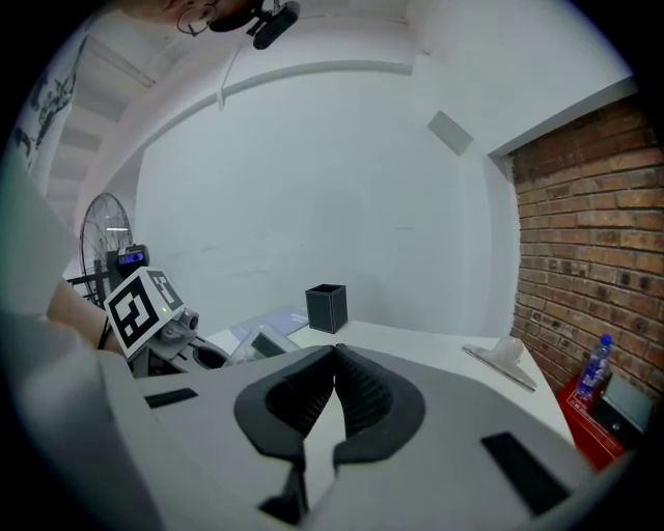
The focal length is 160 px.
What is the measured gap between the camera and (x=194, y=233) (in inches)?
31.63

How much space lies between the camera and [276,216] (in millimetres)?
761

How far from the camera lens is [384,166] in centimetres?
70.1

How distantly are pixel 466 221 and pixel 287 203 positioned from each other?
0.97 meters

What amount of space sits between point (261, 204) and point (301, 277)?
1.443 feet

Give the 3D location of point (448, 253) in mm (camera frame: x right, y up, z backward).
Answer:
(611, 60, -723)

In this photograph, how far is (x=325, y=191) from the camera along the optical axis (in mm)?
733

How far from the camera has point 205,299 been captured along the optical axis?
2.764ft

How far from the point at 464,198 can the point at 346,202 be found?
0.67 meters

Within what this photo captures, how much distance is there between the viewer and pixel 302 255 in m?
0.77

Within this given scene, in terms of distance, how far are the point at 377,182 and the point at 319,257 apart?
0.48 m

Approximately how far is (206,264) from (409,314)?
1.22m

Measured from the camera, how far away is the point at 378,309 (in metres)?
0.78

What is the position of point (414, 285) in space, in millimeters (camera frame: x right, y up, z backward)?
(417, -108, -751)

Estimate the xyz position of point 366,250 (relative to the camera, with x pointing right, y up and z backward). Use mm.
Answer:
(162, 70, -750)

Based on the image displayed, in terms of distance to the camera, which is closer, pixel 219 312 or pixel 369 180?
pixel 369 180

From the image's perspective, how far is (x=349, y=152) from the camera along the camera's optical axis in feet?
2.31

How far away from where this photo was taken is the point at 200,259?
0.82 meters

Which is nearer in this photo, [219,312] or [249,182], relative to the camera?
[249,182]

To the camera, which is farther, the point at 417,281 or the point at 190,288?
the point at 190,288

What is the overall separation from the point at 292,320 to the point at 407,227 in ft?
2.19
